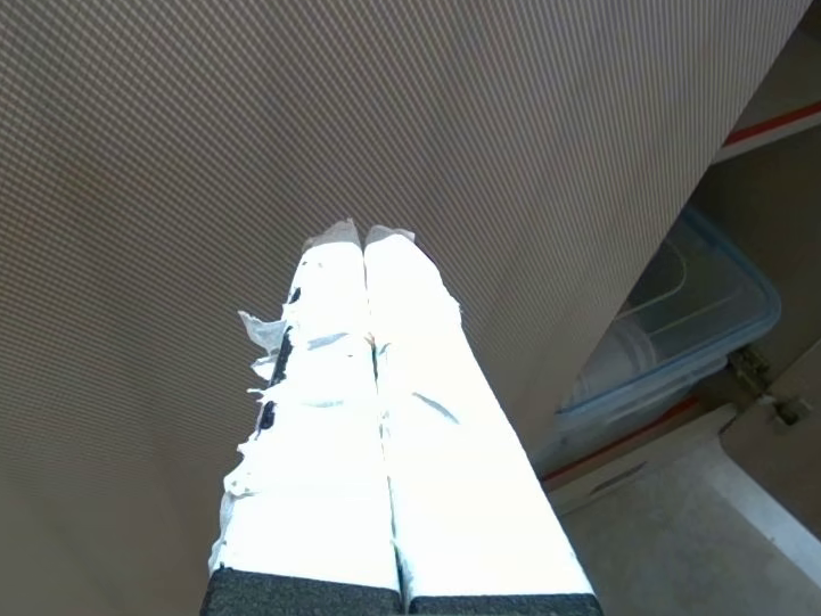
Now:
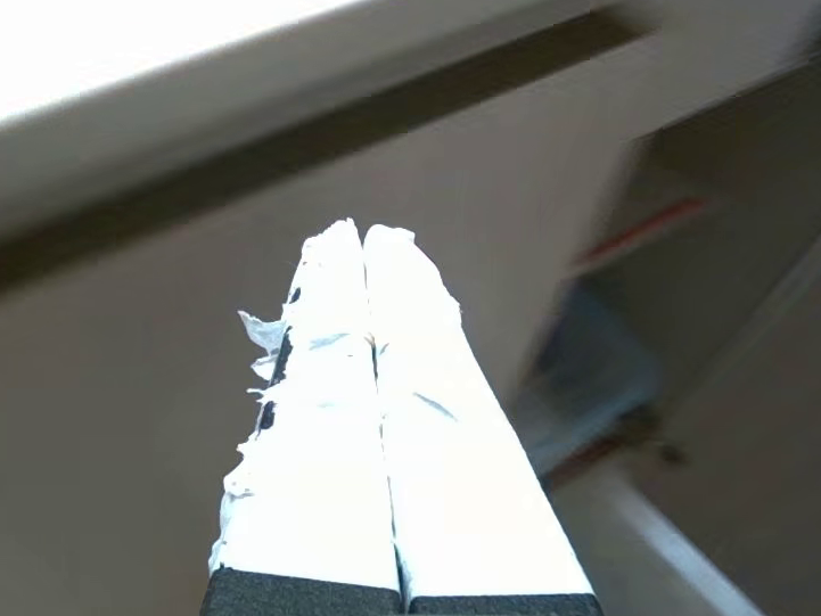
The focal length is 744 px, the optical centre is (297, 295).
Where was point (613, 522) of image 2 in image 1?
[698, 493]
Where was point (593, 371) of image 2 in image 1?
[704, 304]
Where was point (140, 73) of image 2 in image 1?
out of view
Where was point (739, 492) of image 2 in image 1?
out of view
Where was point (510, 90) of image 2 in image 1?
out of view
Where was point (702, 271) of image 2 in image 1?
out of view
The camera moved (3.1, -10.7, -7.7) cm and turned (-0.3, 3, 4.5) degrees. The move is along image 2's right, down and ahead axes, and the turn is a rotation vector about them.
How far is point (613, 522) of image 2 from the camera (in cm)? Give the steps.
In image 1: (698, 493)
Lens distortion: small
With the camera's turn undone = (698, 493) rotated by (0.3, -3, -4.5) degrees = (662, 454)
Parallax in y = 454 - 522 = -68 px
Pixels from centre = 454 - 295 = 159 px
Depth = (focal length * move down - pixels from centre * move ahead) / parallax = (744 * (-10.7) - 159 * (-7.7)) / (-68) = (-7960.8 - (-1224.3)) / (-68) = -6736.5 / (-68) = 99.1 cm
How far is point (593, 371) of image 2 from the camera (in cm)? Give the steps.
In image 1: (704, 304)
Lens distortion: small
With the camera's turn undone = (704, 304) rotated by (0.3, -3, -4.5) degrees = (654, 270)
Parallax in y = 270 - 371 = -101 px
Pixels from centre = 270 - 295 = -25 px
Depth = (focal length * move down - pixels from centre * move ahead) / parallax = (744 * (-10.7) - (-25) * (-7.7)) / (-101) = (-7960.8 - 192.5) / (-101) = -8153.3 / (-101) = 80.7 cm
